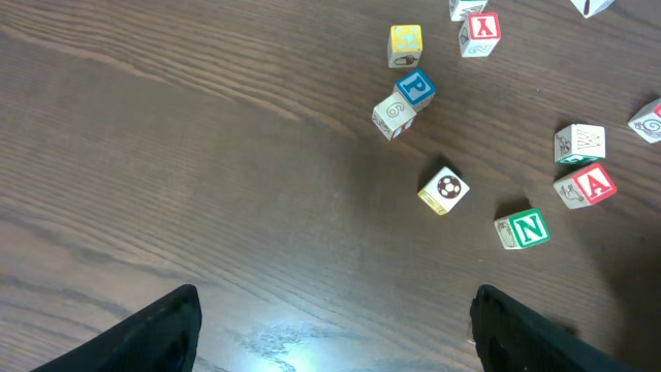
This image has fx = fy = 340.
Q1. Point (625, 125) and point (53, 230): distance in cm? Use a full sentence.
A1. Going straight from point (625, 125) to point (53, 230) covers 59.7 cm.

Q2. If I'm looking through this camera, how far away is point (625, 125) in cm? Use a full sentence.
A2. Relative to the camera, point (625, 125) sits at a depth of 34.0 cm.

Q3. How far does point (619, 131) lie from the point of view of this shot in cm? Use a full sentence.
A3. Along the camera's viewing axis, point (619, 131) is 33.9 cm out.

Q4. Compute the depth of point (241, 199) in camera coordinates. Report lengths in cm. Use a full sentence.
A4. Relative to the camera, point (241, 199) sits at a depth of 33.9 cm.

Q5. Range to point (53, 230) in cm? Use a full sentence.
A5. The camera is separated from point (53, 230) by 34.1 cm.

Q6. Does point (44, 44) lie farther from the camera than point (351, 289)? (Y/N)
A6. Y

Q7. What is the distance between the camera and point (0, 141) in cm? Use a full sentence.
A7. From the lens, point (0, 141) is about 36.4 cm away.

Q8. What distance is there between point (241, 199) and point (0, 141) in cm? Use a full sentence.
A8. Taking depth into account, point (241, 199) and point (0, 141) are 28.0 cm apart.

